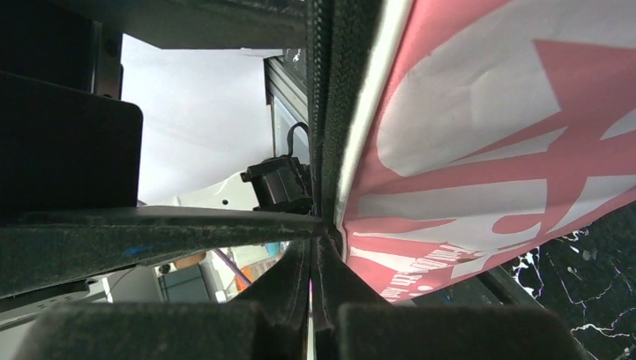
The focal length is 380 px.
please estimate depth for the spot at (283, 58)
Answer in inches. 26.2
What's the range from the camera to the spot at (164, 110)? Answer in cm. 69.1
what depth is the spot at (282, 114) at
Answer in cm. 73.5
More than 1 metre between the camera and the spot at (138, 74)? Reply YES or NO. NO.
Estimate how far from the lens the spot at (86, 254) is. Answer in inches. 3.4
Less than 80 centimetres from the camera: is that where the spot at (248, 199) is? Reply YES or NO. YES.
